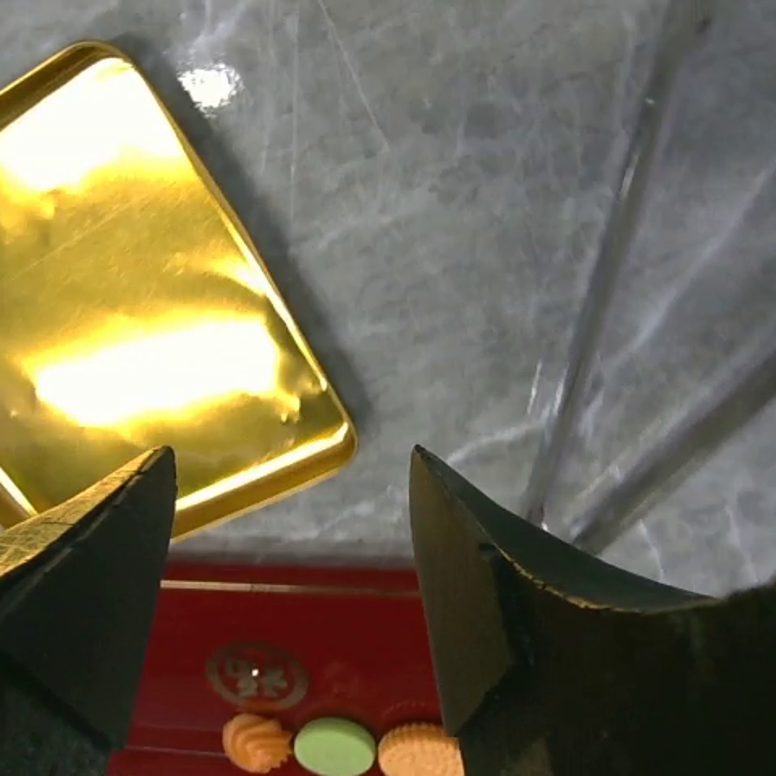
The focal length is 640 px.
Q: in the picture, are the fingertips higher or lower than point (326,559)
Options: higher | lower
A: higher
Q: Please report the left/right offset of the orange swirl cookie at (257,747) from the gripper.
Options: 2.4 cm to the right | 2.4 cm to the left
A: 2.4 cm to the left
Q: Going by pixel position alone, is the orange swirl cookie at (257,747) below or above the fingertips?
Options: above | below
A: below
